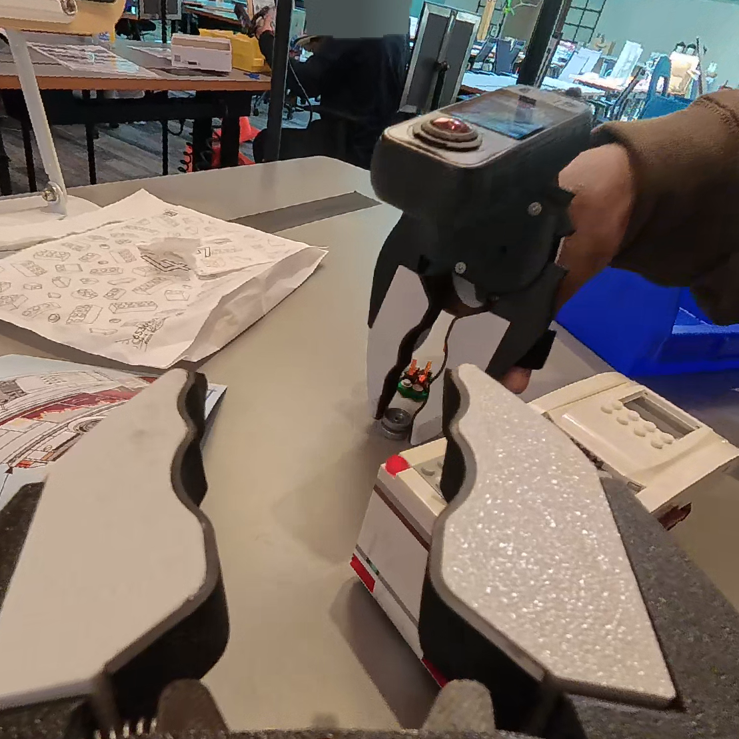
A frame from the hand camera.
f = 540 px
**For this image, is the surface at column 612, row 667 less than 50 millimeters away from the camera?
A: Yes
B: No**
B

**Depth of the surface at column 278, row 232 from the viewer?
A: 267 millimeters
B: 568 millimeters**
B

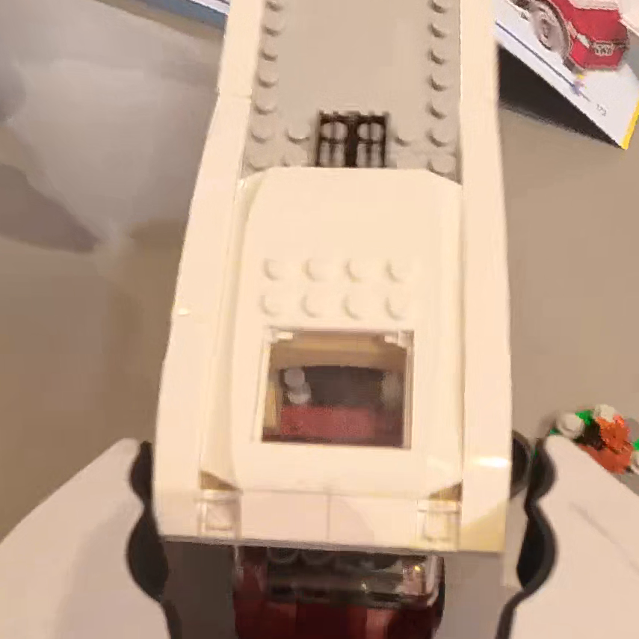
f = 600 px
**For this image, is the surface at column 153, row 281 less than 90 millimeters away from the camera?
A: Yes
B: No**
B

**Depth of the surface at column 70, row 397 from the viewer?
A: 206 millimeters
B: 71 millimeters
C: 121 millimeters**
A

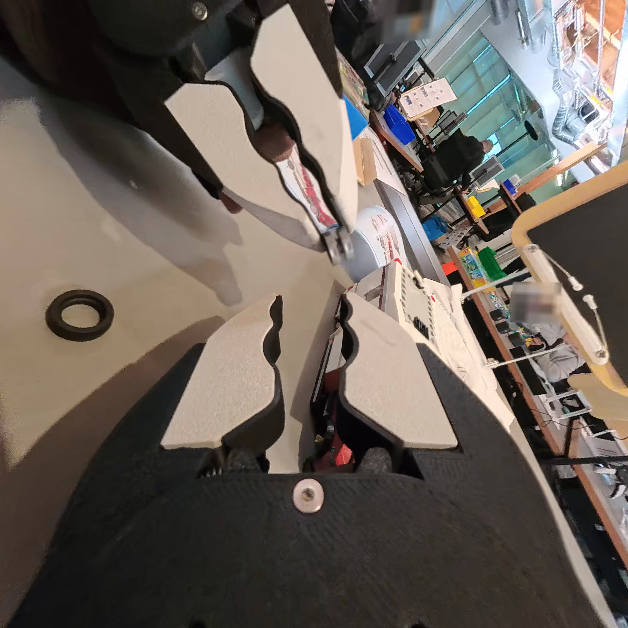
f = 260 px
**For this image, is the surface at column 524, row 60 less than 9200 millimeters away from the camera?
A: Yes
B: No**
A

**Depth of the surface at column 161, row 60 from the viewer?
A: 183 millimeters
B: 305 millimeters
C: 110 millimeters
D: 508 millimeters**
C

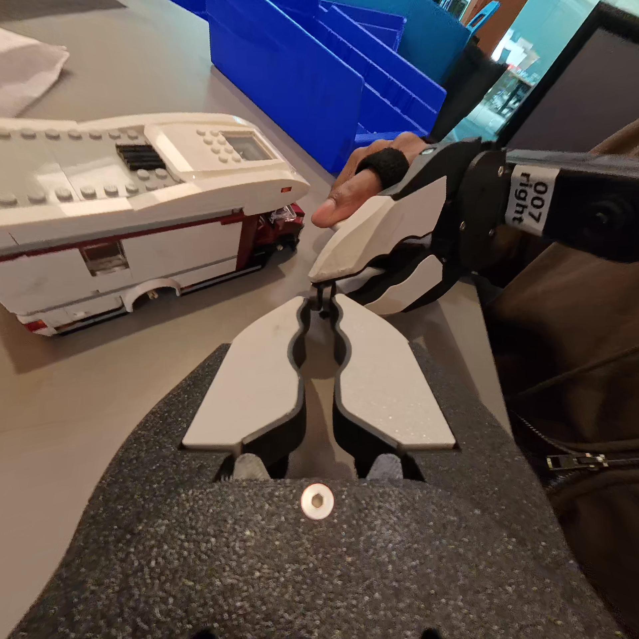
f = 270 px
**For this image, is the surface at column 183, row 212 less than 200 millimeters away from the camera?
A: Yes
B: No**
A

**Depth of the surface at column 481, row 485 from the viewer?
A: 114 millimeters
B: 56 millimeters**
B

